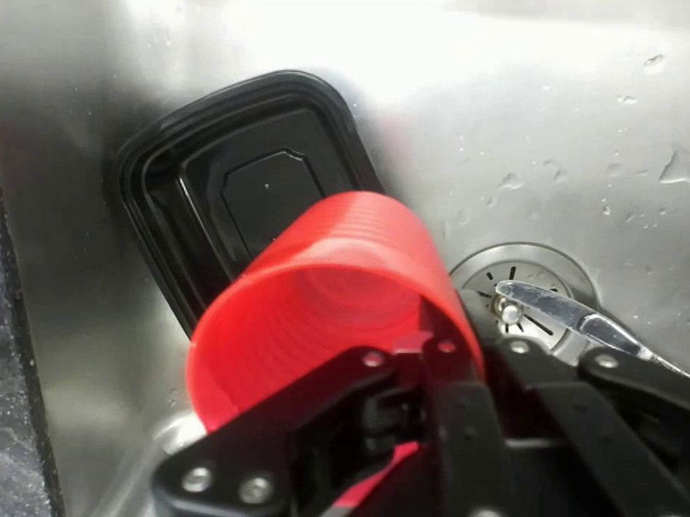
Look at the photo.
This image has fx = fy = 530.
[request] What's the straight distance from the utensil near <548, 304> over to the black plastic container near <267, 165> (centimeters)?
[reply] 21.1 centimeters
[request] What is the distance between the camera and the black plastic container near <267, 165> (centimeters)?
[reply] 33.9 centimeters
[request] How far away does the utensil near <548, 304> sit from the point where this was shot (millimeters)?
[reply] 358 millimeters
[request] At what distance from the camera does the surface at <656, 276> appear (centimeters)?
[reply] 34.3 centimeters
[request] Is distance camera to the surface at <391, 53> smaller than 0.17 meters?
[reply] no
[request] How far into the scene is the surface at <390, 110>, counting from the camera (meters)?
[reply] 0.324 meters
